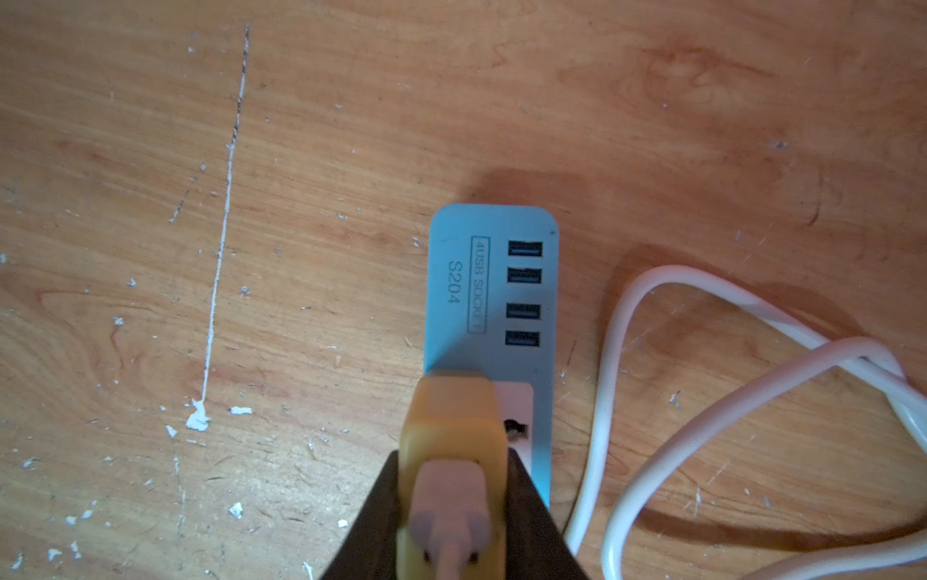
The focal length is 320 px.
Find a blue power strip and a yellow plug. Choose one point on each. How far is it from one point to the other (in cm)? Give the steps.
Blue power strip: pixel (494, 246), depth ≈ 12.2 cm
Yellow plug: pixel (452, 427), depth ≈ 7.7 cm
Difference across the image ≈ 4.7 cm
Depth difference = 12.2 - 7.7 = 4.5 cm
Straight-line distance = √(difference across the image² + depth difference²) = √(4.7² + 4.5²) = 6.5 cm
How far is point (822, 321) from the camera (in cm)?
14.8
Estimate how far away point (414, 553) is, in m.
0.068
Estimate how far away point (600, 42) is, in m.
0.154
